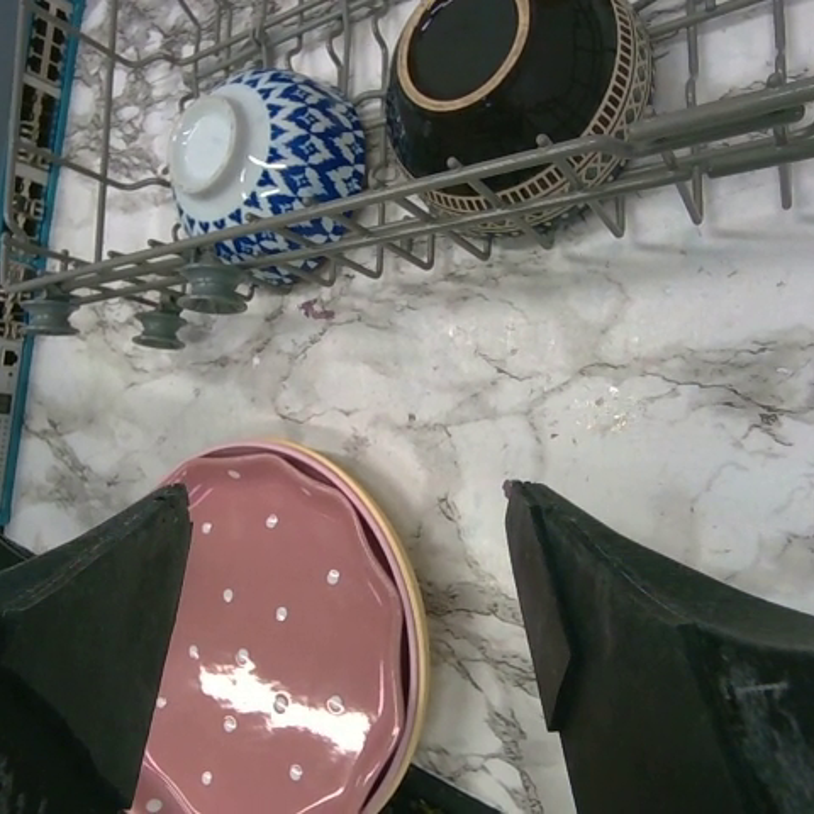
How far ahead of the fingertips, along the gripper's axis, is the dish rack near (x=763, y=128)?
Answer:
85 millimetres
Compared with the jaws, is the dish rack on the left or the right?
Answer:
right
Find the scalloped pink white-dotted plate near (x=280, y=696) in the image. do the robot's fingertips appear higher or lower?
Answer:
higher
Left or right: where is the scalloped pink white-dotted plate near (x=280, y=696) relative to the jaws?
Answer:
left
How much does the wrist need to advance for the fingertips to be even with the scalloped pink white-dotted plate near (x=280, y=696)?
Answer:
20 millimetres
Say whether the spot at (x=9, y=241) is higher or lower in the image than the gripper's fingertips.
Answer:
higher
